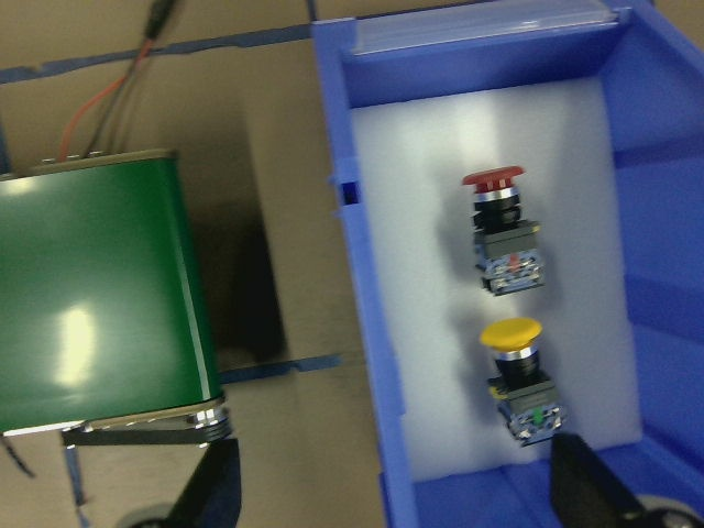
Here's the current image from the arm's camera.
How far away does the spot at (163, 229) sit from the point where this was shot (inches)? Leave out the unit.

12.0

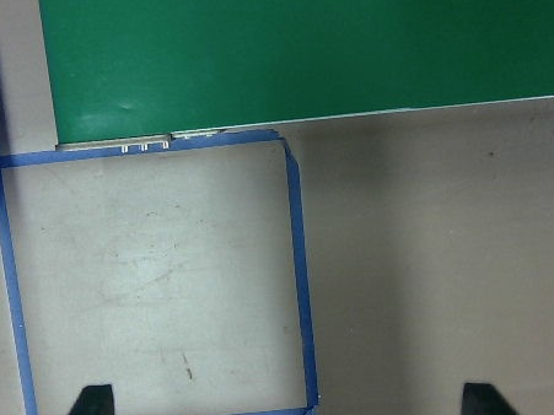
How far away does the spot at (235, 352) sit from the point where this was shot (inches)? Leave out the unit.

19.0

